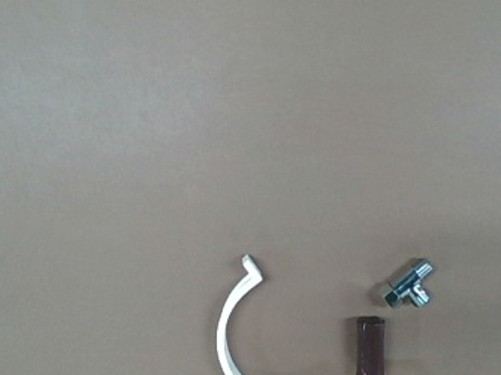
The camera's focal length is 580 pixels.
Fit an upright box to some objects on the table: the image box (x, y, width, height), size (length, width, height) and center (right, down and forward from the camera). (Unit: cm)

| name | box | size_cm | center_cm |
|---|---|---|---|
| metal pipe fitting | [380, 258, 54, 50] | [4.9, 4.6, 1.9] | [15.9, 9.6, 58.5] |

